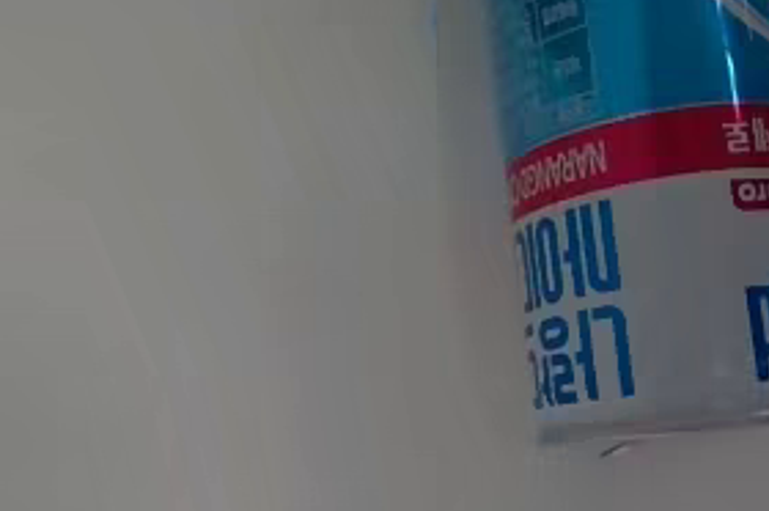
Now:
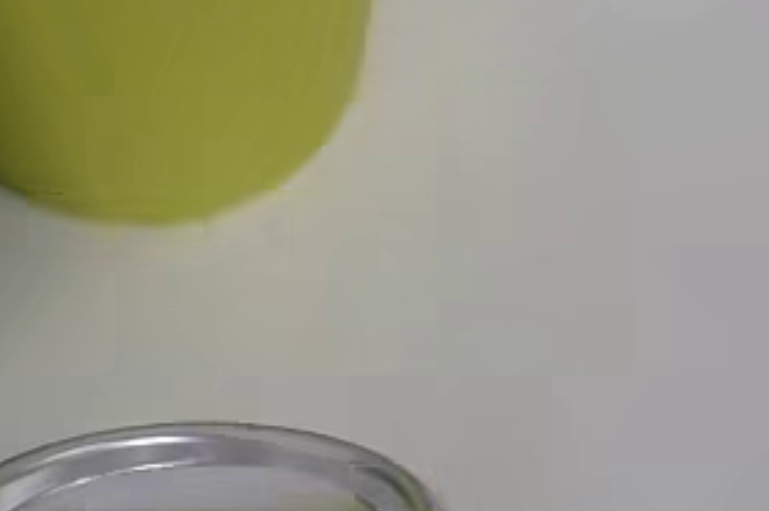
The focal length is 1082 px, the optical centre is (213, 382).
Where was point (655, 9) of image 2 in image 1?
out of view
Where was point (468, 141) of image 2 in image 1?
out of view
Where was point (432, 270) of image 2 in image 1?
out of view
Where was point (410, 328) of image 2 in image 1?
out of view
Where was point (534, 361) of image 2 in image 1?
out of view
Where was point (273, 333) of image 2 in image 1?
out of view
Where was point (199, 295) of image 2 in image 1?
out of view
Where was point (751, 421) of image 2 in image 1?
out of view
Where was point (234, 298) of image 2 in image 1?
out of view
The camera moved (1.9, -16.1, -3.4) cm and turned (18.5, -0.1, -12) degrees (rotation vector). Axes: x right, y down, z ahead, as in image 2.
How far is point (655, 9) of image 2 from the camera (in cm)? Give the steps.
Same point in image 1: out of view, so can't triangulate
Depth by eye ~ 42.0 cm
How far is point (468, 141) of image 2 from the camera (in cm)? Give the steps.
Same point in image 1: out of view, so can't triangulate
Depth by eye ~ 40.4 cm
